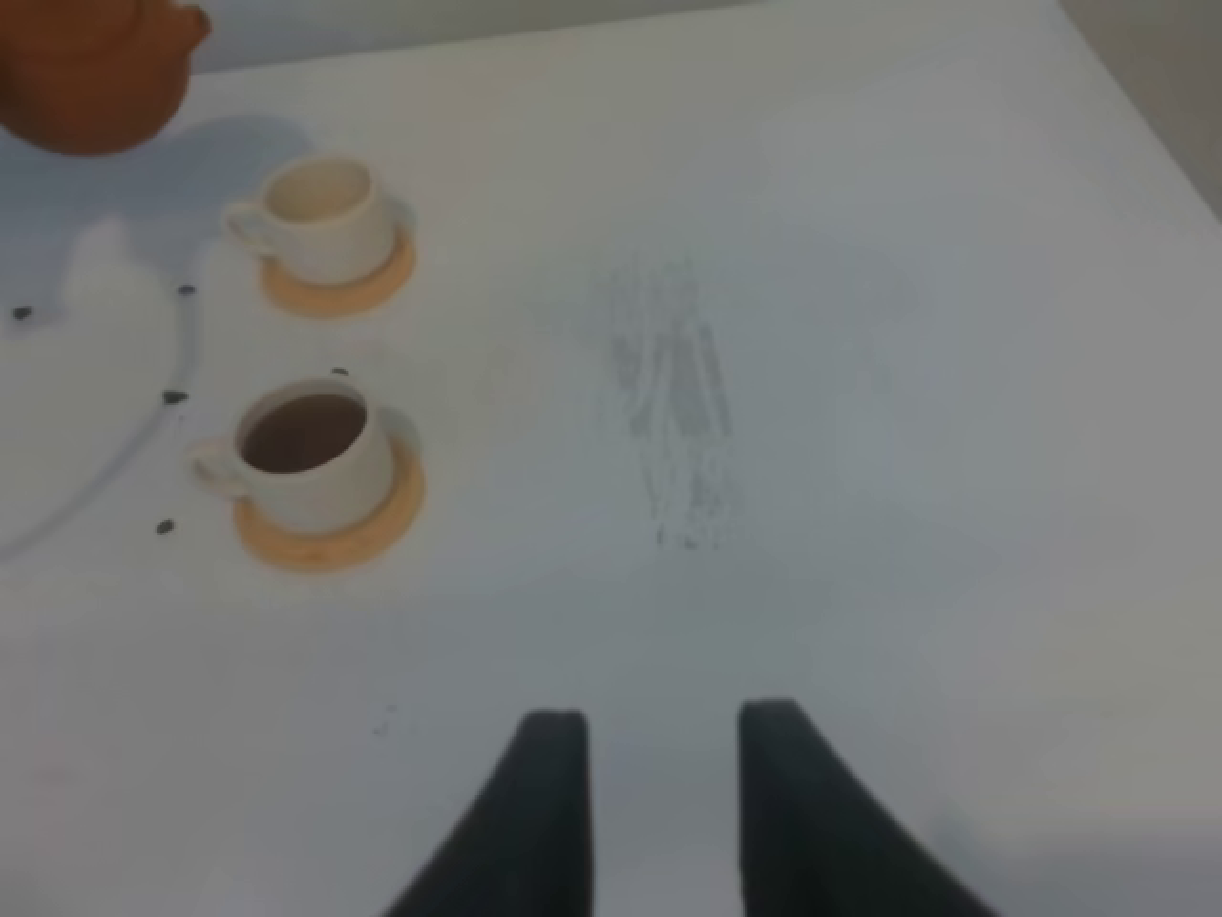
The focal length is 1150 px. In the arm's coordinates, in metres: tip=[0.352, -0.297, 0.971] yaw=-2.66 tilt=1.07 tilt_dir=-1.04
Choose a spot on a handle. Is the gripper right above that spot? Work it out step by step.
Handle: pixel (210, 463)
Spot straight below the gripper: below the image
Error right in the image ≈ -0.170 m
Error up in the image ≈ 0.220 m
Image right, in the arm's axes = (cos(yaw), sin(yaw)) = (cos(-2.66), sin(-2.66)) = (-0.886, -0.463)
Image up, in the arm's axes = (-sin(yaw), cos(yaw)) = (0.463, -0.886)
Move = error right × image right + error up × image up = -0.170 × (-0.886, -0.463) + 0.220 × (0.463, -0.886) = (0.252, -0.116) m
Goal = tip + move = (0.352, -0.297) + (0.252, -0.116) = (0.604, -0.413) m
Length of the move = √(0.252² + (-0.116)²) = 0.277 m
Lined up (within 0.02 m)? 0.277 ≥ 0.02, so no
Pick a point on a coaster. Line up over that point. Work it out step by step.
Coaster: pixel (354, 545)
Spot straight below the gripper: below the image
Error right in the image ≈ -0.117 m
Error up in the image ≈ 0.191 m
Image right, in the arm's axes = (cos(yaw), sin(yaw)) = (cos(-2.66), sin(-2.66)) = (-0.886, -0.463)
Image up, in the arm's axes = (-sin(yaw), cos(yaw)) = (0.463, -0.886)
Move = error right × image right + error up × image up = -0.117 × (-0.886, -0.463) + 0.191 × (0.463, -0.886) = (0.192, -0.115) m
Goal = tip + move = (0.352, -0.297) + (0.192, -0.115) = (0.544, -0.412) m
Length of the move = √(0.192² + (-0.115)²) = 0.224 m
Lined up to begin with (within 0.02 m)? 0.224 ≥ 0.02, so no
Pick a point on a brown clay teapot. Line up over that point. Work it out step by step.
Brown clay teapot: pixel (96, 71)
Spot straight below the gripper: below the image
Error right in the image ≈ -0.193 m
Error up in the image ≈ 0.319 m
Image right, in the arm's axes = (cos(yaw), sin(yaw)) = (cos(-2.66), sin(-2.66)) = (-0.886, -0.463)
Image up, in the arm's axes = (-sin(yaw), cos(yaw)) = (0.463, -0.886)
Move = error right × image right + error up × image up = -0.193 × (-0.886, -0.463) + 0.319 × (0.463, -0.886) = (0.319, -0.193) m
Goal = tip + move = (0.352, -0.297) + (0.319, -0.193) = (0.671, -0.490) m
Length of the move = √(0.319² + (-0.193)²) = 0.373 m
Lined up to begin with (within 0.02 m)? 0.373 ≥ 0.02, so no
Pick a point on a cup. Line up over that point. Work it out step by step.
Cup: pixel (319, 218)
Spot straight below the gripper: below the image
Error right in the image ≈ -0.152 m
Error up in the image ≈ 0.364 m
Image right, in the arm's axes = (cos(yaw), sin(yaw)) = (cos(-2.66), sin(-2.66)) = (-0.886, -0.463)
Image up, in the arm's axes = (-sin(yaw), cos(yaw)) = (0.463, -0.886)
Move = error right × image right + error up × image up = -0.152 × (-0.886, -0.463) + 0.364 × (0.463, -0.886) = (0.303, -0.252) m
Goal = tip + move = (0.352, -0.297) + (0.303, -0.252) = (0.655, -0.549) m
Length of the move = √(0.303² + (-0.252)²) = 0.394 m
Lined up to begin with (within 0.02 m)? 0.394 ≥ 0.02, so no
